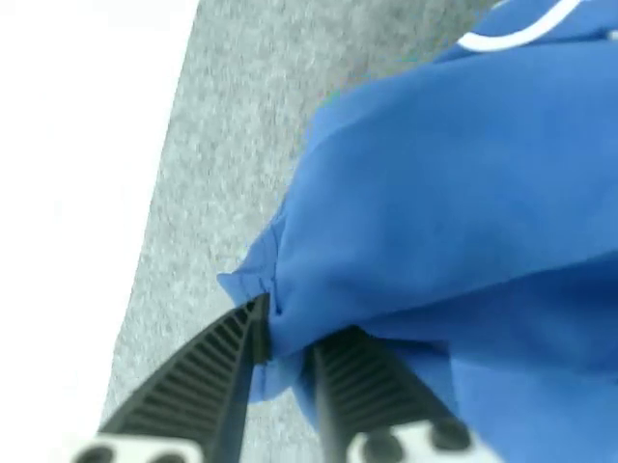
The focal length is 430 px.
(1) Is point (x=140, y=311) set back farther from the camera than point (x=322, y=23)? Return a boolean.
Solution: true
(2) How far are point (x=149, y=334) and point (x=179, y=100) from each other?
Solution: Straight-line distance, point (x=149, y=334) to point (x=179, y=100): 190mm.
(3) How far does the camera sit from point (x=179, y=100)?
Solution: Relative to the camera, point (x=179, y=100) sits at a depth of 326mm.
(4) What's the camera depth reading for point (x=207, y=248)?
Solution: The range from the camera to point (x=207, y=248) is 322mm.
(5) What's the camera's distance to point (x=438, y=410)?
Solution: Point (x=438, y=410) has a depth from the camera of 84mm.
